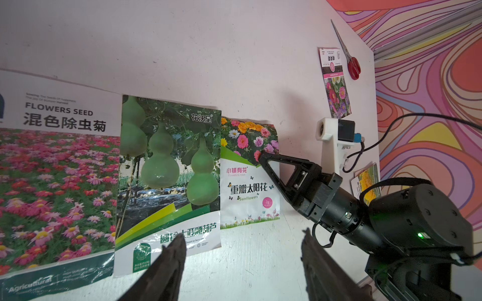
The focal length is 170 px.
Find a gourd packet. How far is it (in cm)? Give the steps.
Pixel: (167, 179)
Opposite edges: (119, 185), (218, 191)
Apparent span = √((218 - 119)² + (191 - 185)²) = 99 px
Physical span ≈ 11.1 cm
Depth = focal length · physical span / apparent span = 170 · 11.1 / 99 = 19.1 cm
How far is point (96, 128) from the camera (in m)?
0.16
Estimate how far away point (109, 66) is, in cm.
17.4
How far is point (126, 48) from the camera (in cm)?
18.4
